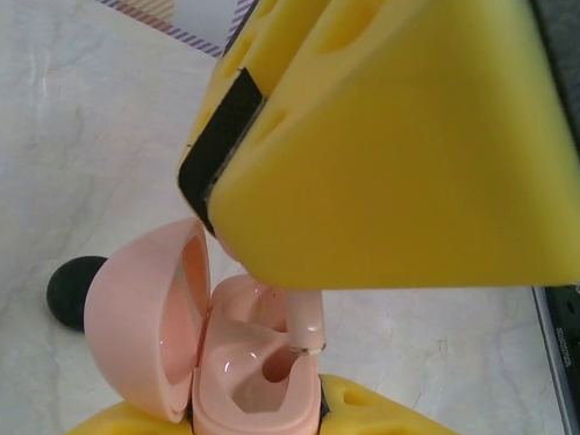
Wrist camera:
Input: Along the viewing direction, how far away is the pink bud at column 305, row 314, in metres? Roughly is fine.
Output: ~0.08 metres
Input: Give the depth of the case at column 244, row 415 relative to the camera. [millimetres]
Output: ~64 millimetres
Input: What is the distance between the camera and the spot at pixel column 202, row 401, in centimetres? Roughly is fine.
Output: ~6 centimetres
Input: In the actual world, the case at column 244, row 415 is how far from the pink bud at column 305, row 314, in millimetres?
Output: ~22 millimetres
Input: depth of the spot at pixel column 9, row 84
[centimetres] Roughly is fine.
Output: ~39 centimetres
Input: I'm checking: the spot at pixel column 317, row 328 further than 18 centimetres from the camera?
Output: No
